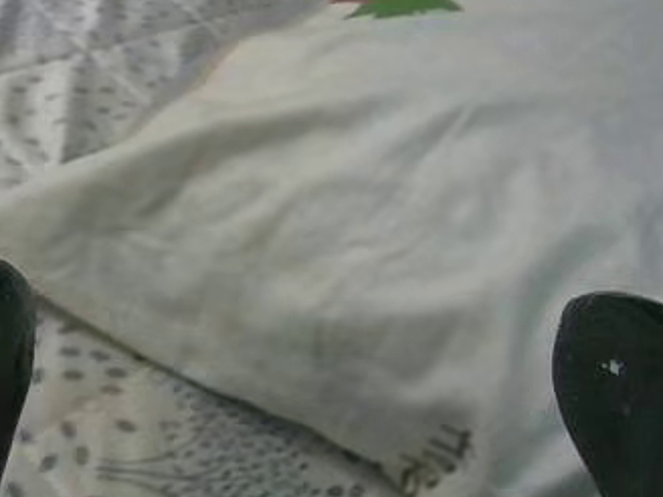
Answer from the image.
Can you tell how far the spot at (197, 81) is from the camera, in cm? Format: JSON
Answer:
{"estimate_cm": 33.6}
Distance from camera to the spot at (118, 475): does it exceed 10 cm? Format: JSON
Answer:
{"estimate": true}
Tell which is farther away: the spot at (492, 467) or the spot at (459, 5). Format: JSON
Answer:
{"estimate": "spot at (459, 5)"}
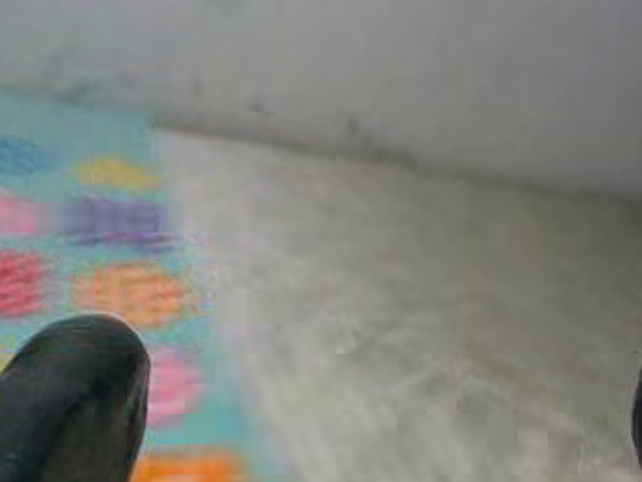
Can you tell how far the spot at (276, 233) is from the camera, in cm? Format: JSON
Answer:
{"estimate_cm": 104.0}
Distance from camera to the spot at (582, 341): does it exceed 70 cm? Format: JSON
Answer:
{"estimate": true}
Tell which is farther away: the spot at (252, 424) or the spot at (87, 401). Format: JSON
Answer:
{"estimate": "spot at (252, 424)"}
